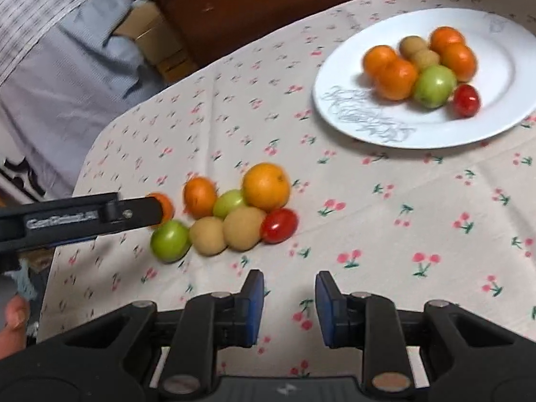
Q1. After exchanging the two side halves of this picture, would the left half contain the white plate at (525, 83)?
A1. yes

Q2. Nudging the white plate at (525, 83) so it sits further from the image's vertical centre line means moving it which way, left or right?
A2. right

